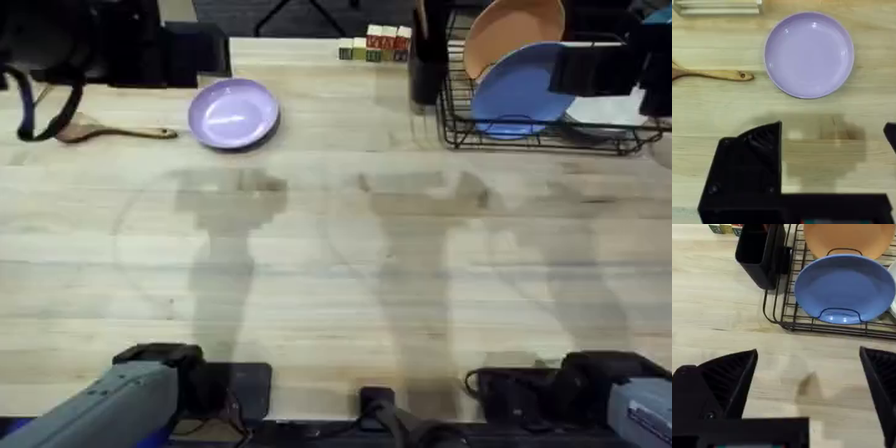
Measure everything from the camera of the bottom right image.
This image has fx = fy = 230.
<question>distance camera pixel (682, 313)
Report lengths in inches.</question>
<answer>21.1 in</answer>
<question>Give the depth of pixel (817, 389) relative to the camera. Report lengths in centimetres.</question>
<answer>44.4 cm</answer>
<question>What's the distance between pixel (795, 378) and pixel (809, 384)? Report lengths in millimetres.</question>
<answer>30 mm</answer>
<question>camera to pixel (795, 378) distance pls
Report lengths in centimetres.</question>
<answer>45.6 cm</answer>
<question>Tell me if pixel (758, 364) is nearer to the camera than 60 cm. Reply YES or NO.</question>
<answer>YES</answer>
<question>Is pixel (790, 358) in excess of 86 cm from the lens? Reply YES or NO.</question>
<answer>NO</answer>
